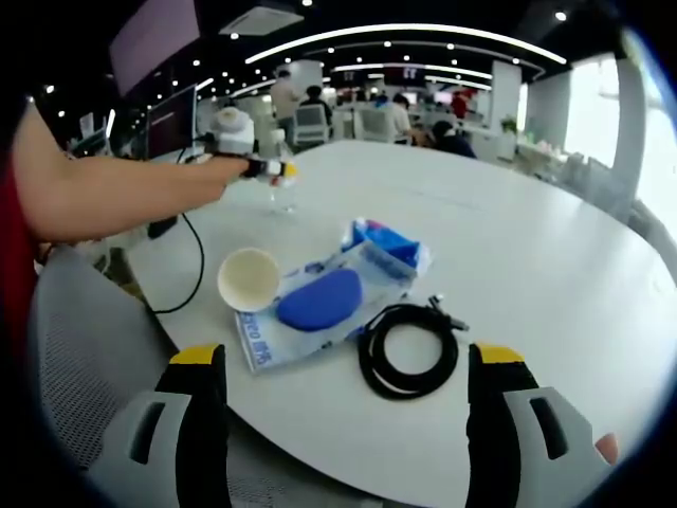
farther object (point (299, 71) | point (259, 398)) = Point (299, 71)
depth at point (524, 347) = 19 cm
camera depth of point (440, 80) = 359 cm
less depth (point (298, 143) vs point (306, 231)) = Point (306, 231)
